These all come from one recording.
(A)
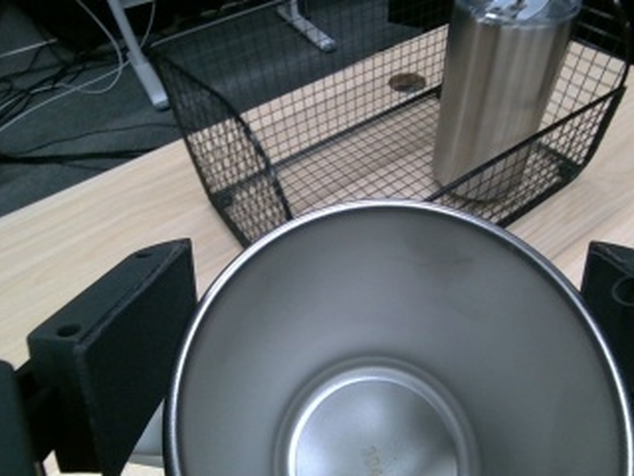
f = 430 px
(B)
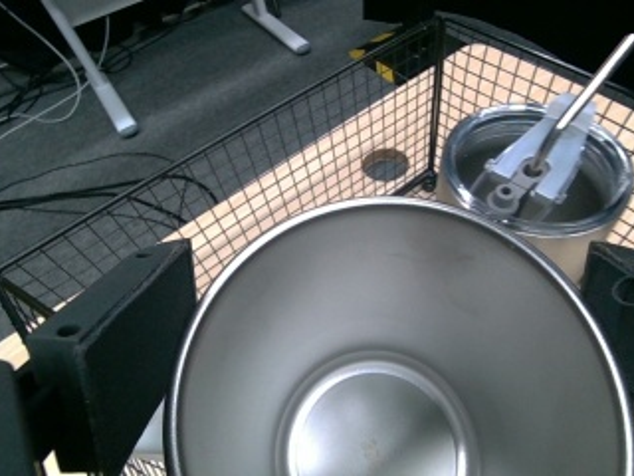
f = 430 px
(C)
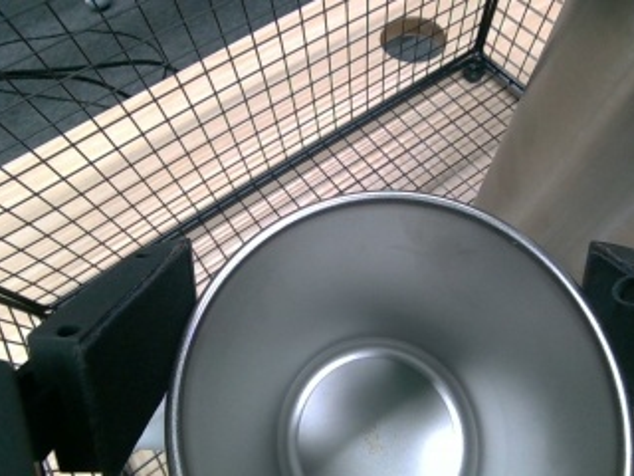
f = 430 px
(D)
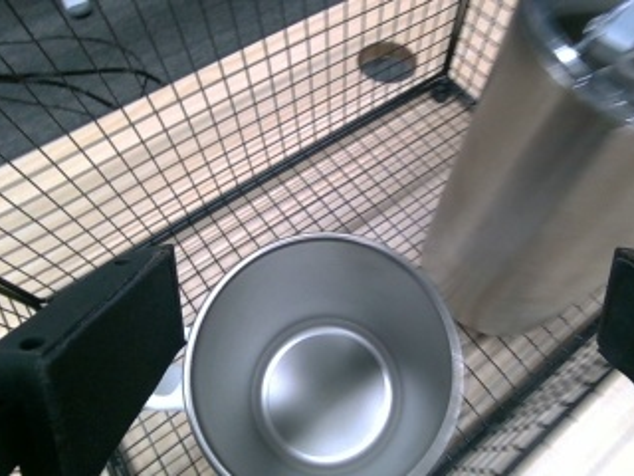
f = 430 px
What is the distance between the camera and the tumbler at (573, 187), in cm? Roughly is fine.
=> I'd say 12 centimetres.
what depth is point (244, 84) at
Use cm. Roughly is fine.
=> I'd estimate 35 centimetres.
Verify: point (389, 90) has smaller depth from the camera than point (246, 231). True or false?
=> false
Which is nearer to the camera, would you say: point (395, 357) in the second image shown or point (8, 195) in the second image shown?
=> Point (395, 357) in the second image shown, it seems.
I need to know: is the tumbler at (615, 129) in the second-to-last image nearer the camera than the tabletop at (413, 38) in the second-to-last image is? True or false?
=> true
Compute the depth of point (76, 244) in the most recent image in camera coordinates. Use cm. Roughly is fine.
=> It's 29 centimetres away.
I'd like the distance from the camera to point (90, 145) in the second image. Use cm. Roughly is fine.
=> Close to 159 centimetres.
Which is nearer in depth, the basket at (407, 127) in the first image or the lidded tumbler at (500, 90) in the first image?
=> The lidded tumbler, it seems.
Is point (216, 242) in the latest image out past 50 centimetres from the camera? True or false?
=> false
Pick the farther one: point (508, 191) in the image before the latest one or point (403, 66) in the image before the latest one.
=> Farther: point (403, 66) in the image before the latest one
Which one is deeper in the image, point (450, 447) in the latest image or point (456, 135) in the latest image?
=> Point (456, 135) in the latest image is further away.
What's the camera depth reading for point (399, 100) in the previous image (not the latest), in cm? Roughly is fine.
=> Its depth is about 28 centimetres.
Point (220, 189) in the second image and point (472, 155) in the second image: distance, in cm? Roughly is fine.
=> Looks like 113 centimetres.
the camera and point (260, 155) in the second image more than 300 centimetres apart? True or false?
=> false
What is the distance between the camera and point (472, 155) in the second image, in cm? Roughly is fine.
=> 21 centimetres, roughly.
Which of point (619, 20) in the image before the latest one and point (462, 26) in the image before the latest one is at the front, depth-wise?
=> Going with point (619, 20) in the image before the latest one.
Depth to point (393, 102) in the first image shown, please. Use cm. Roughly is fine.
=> 53 centimetres or so.
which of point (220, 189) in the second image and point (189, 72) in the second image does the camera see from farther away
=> I think point (189, 72) in the second image.
